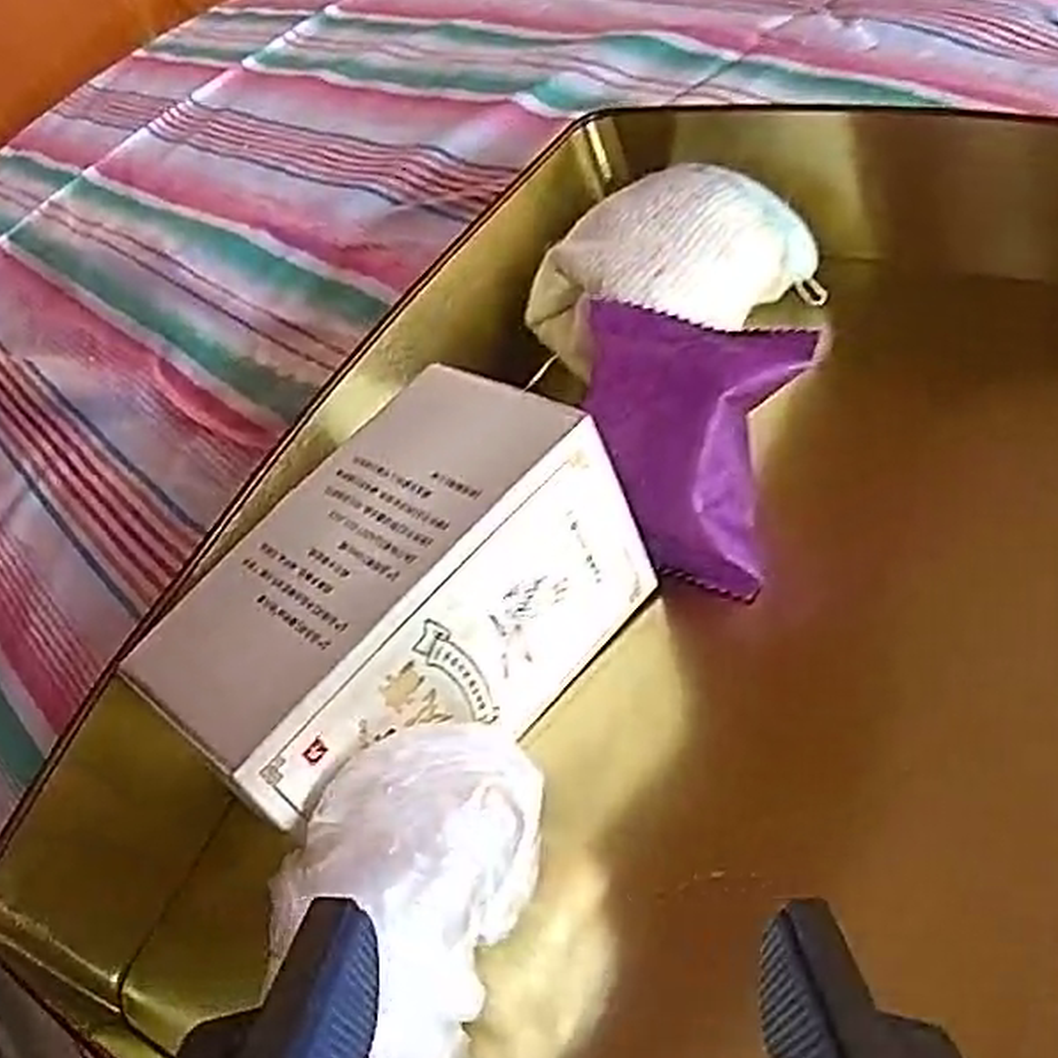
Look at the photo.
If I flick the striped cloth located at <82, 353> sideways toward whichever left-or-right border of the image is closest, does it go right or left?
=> left
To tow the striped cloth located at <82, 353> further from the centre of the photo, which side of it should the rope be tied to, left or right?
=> left
